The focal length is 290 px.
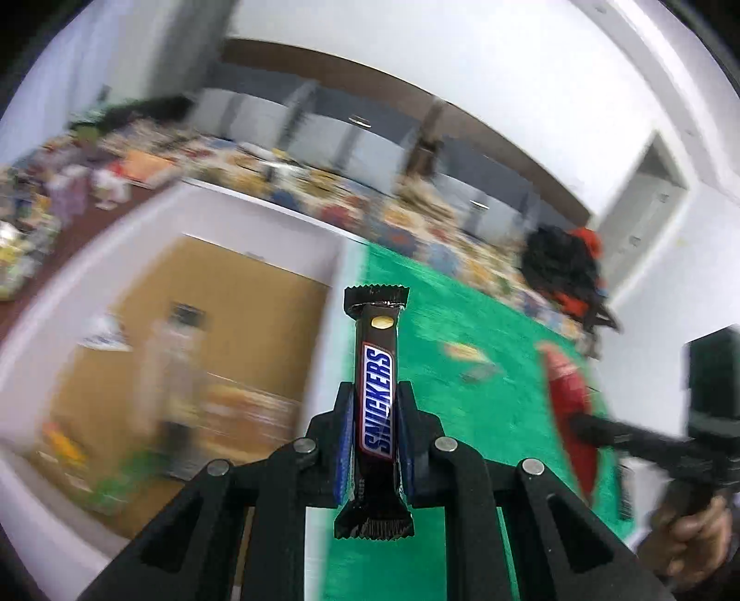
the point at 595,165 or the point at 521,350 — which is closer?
the point at 521,350

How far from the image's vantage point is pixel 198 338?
30.8cm

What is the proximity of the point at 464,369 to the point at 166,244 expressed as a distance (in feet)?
1.854

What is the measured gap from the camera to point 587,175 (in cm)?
132.4

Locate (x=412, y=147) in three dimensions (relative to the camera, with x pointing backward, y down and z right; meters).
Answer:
(-1.247, -0.853, 0.194)

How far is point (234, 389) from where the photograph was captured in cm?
29.1

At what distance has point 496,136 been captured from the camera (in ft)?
4.061

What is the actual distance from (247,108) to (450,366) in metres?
1.385

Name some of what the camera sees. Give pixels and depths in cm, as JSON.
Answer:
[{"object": "patterned cloth", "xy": [416, 217], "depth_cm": 121.0}, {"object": "green cloth", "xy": [440, 555], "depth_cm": 24.0}, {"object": "white box", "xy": [259, 217], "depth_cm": 40.5}]

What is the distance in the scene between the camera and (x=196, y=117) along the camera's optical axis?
93.7cm

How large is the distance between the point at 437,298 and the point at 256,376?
43.3 centimetres

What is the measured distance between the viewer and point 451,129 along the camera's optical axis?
1232 millimetres

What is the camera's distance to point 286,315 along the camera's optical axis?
0.403 m

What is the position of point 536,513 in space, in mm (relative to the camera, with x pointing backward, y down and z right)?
(-50, 50, 41)

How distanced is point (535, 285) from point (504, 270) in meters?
0.195

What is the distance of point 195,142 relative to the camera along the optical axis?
90.0 centimetres

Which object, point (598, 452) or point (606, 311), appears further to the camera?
point (606, 311)

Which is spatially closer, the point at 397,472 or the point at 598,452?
the point at 397,472
